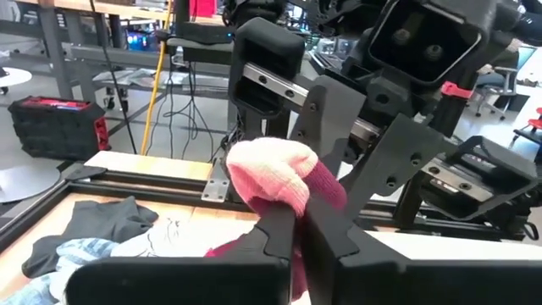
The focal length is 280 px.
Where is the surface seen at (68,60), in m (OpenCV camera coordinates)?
(-1.657, -0.768, 2.191)

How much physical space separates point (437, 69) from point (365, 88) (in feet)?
0.12

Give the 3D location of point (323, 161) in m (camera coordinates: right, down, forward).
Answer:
(0.026, 0.003, 0.146)

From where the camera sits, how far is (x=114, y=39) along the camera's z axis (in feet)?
8.20

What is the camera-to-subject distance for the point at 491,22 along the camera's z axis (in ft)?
0.41

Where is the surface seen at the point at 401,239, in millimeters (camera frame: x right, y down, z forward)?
(124, 81, 263)

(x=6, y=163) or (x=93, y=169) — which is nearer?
(x=93, y=169)

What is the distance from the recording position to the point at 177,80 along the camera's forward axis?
8.133 feet

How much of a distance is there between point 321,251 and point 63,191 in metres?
0.67

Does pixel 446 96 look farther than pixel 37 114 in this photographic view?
No

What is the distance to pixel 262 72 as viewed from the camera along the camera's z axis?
17.7 cm

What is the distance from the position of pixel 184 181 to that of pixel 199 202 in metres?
0.08

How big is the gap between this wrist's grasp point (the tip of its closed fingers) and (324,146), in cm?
4.9

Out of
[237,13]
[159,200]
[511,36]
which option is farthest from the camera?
[159,200]

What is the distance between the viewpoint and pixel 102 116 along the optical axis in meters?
1.98

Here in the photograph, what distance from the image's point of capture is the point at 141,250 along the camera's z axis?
332 mm

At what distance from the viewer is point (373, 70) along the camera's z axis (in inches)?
6.47

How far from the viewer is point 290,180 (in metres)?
0.09

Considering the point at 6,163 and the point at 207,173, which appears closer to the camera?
the point at 207,173

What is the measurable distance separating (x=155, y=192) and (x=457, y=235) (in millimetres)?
696

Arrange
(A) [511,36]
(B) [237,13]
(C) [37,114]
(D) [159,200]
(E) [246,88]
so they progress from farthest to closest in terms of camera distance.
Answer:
(C) [37,114]
(D) [159,200]
(B) [237,13]
(E) [246,88]
(A) [511,36]

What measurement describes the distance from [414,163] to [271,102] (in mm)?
100

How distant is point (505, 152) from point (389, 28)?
3.71 inches

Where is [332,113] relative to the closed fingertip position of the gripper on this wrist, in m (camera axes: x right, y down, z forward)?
(0.022, -0.042, 0.040)

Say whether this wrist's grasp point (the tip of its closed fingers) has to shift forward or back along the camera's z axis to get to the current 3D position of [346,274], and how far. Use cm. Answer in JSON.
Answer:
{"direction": "back", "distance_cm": 5.3}

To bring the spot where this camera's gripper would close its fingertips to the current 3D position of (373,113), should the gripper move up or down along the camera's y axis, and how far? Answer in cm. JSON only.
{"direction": "up", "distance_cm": 4.5}

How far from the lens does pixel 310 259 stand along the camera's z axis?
8.7 centimetres
